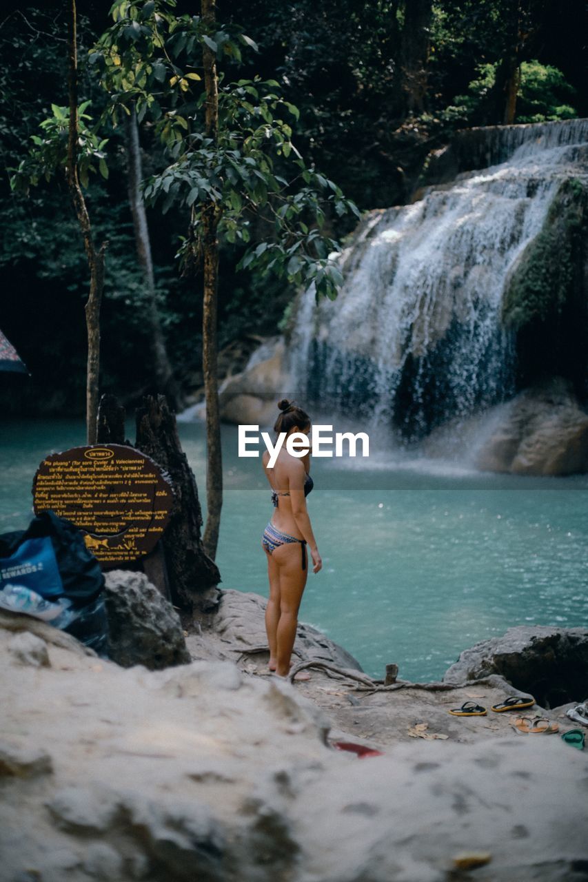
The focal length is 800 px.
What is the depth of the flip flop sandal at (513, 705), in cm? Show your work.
Edges: (492, 706), (535, 701)
Actual size ≈ 23.3 cm
Size in the image = √((535 − 492)² + (706 − 701)²) = 43 px
Distance from the camera = focal length × actual size ÷ size in the image = 800 × 23.3 ÷ 43 = 433.5 cm
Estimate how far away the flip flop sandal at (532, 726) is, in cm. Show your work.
Edges: (512, 724), (559, 727)
Actual size ≈ 23.6 cm
Size in the image = √((559 − 512)² + (727 − 724)²) = 47 px
Distance from the camera = focal length × actual size ÷ size in the image = 800 × 23.6 ÷ 47 = 401.7 cm
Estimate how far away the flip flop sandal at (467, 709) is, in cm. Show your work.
Edges: (448, 711), (487, 711)
Actual size ≈ 20.5 cm
Size in the image = 487 − 448 = 39 px
Distance from the camera = focal length × actual size ÷ size in the image = 800 × 20.5 ÷ 39 = 420.5 cm
